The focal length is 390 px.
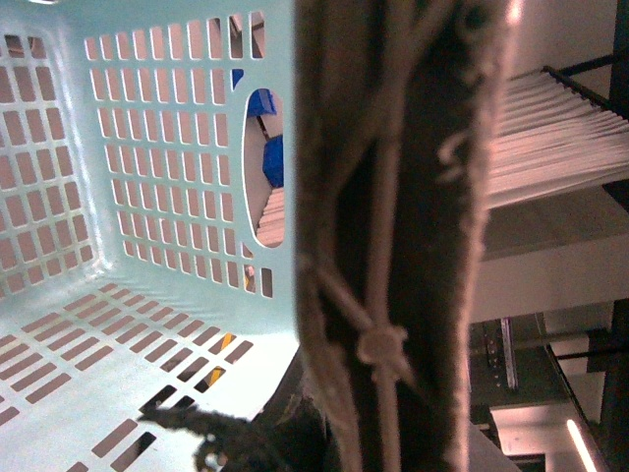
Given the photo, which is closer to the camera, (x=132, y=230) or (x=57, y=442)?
(x=57, y=442)

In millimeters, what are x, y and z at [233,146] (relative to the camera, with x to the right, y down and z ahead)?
(-53, -62, 257)

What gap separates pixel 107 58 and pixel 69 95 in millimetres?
44

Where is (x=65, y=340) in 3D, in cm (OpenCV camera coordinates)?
(-18.8, 7.5, 29.4)

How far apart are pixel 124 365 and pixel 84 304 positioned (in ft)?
0.28

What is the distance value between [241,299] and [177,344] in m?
0.06

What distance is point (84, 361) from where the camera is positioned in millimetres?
277

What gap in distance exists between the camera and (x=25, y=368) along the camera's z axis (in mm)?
263

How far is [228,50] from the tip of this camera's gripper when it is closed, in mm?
194

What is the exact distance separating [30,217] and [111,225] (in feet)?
0.19

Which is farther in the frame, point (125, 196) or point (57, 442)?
point (125, 196)

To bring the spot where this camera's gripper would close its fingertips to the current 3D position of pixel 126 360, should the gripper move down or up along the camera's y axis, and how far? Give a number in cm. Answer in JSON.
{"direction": "down", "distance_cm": 6.3}

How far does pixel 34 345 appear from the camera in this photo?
0.942 ft

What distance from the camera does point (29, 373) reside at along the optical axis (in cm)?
26.7

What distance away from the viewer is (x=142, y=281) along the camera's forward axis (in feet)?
1.06

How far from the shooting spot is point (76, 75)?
28.8 centimetres

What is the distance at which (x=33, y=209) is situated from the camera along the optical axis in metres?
0.29

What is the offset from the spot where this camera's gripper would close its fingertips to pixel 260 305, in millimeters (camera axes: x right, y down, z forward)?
(-49, 27, 195)

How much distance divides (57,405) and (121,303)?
92 millimetres

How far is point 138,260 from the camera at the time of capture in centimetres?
32.7

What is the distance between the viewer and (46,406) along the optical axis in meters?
0.24

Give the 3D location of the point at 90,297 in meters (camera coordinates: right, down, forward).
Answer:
(-0.187, 0.047, 0.326)

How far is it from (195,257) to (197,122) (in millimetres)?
107
